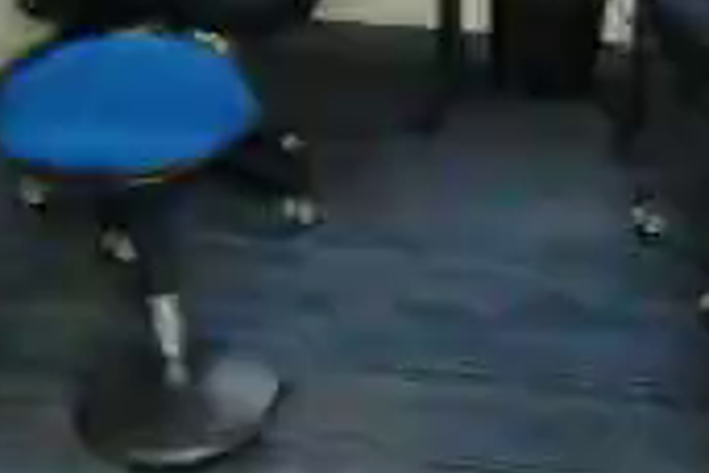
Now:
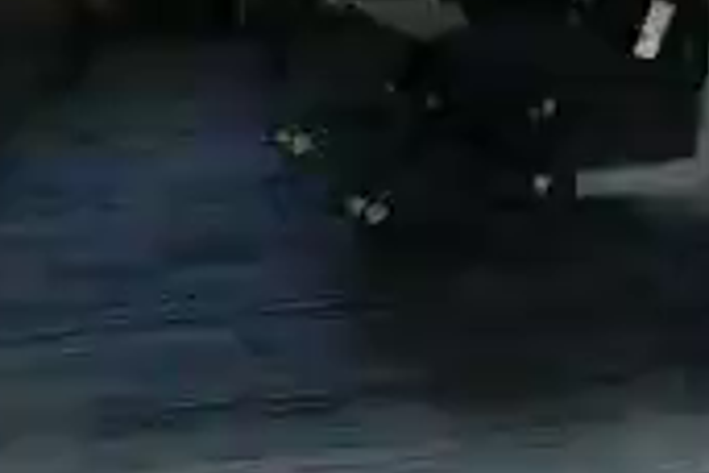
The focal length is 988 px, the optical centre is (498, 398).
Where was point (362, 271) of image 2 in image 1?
[705, 369]
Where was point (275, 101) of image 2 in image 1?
[623, 176]
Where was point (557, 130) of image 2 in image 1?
out of view
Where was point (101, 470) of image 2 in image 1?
out of view
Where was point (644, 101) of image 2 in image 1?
out of view
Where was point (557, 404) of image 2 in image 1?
out of view
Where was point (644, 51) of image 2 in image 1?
out of view
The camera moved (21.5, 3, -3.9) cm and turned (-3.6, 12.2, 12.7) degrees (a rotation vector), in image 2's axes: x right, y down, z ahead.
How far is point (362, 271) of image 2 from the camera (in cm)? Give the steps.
In image 1: (705, 369)
Lens distortion: small
With the camera's turn undone = (705, 369) rotated by (3.6, -12.2, -12.7) degrees = (476, 287)
Disparity in x = 476 - 362 = 114 px
Pixels from centre = 476 - 498 = -22 px
Depth = (focal length * move right - pixels from centre * move ahead) / disparity = (988 * 21.5 - (-22) * (-3.9)) / 114 = (21242 - 85.8) / 114 = 21156.2 / 114 = 185.6 cm
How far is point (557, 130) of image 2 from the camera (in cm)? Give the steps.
In image 1: out of view, so can't triangulate
Depth by eye ~ 230.6 cm
